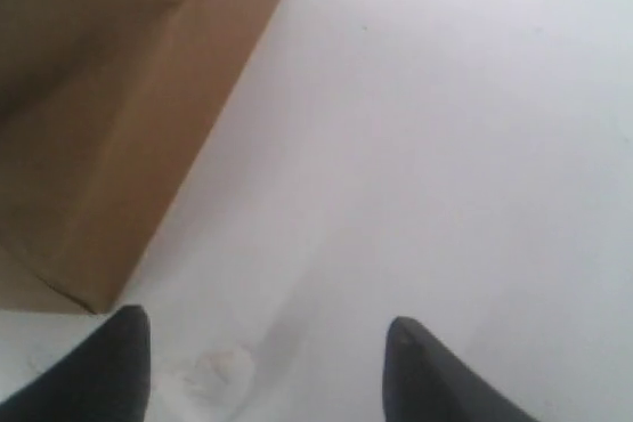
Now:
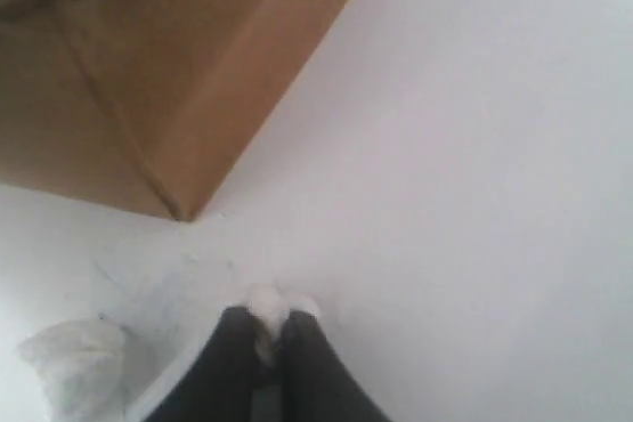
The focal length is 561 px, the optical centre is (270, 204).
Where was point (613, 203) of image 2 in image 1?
[461, 247]
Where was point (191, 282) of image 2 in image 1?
hidden
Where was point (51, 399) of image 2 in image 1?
out of view
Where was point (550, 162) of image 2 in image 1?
[406, 219]
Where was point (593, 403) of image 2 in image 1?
out of view
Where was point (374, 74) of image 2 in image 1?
[256, 165]
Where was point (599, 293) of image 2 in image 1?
[456, 326]
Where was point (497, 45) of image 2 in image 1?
[356, 126]
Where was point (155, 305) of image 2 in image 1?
hidden
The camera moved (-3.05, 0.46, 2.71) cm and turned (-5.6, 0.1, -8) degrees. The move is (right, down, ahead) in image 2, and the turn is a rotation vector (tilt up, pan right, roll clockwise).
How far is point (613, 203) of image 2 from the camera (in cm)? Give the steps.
In image 1: (461, 247)
Lens distortion: small
With the camera's turn undone = (461, 247) rotated by (5.6, -0.1, 8) degrees = (455, 218)
Disparity in x = 455 − 613 = -158 px
Pixels from centre = 455 − 270 = 185 px
Depth = (focal length × move right − pixels from centre × move ahead) / disparity = (561 × (-3.05) − 185 × 2.71) / (-158) = (-1711.05 − 501.35) / (-158) = -2212.4 / (-158) = 14.0 cm
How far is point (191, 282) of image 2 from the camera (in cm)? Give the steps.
In image 1: hidden, so can't triangulate
Estimated depth ≈ 13.6 cm
